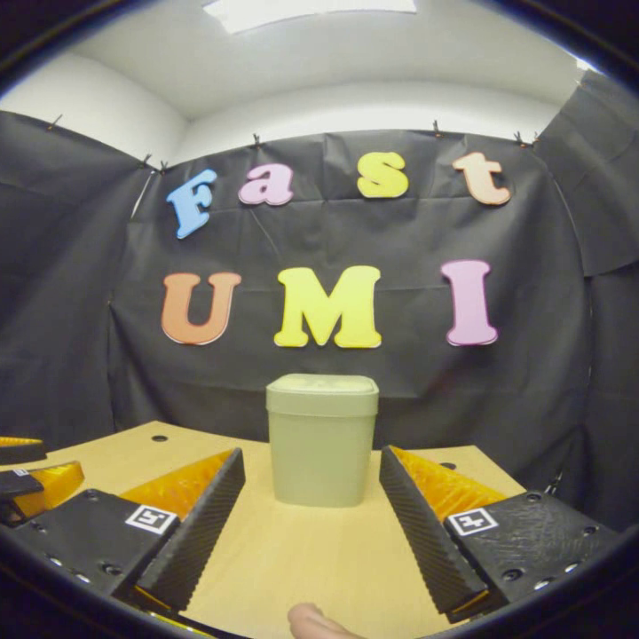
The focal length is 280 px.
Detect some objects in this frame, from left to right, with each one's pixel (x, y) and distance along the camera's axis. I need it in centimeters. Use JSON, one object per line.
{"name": "blue letter F", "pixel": [187, 201], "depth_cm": 101.9}
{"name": "light green trash bin", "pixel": [321, 426], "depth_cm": 45.8}
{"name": "yellow letter M", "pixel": [351, 301], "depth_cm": 89.5}

